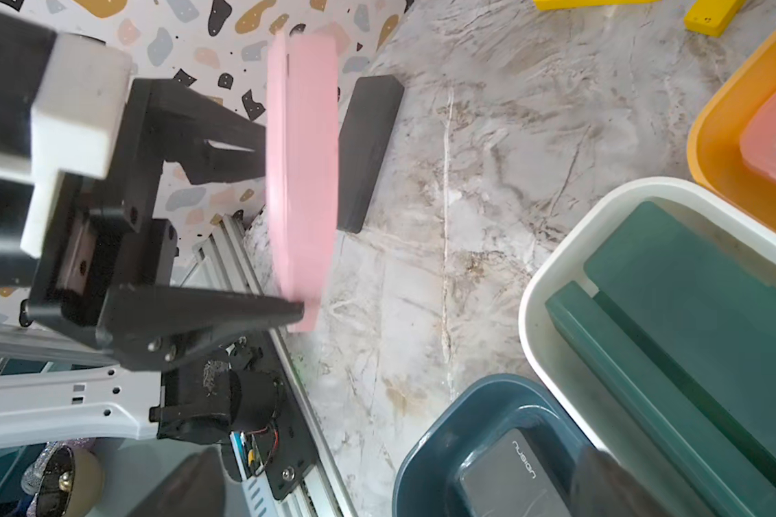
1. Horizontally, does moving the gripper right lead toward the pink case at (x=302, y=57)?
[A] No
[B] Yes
A
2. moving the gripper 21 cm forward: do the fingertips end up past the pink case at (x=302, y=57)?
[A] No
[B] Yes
B
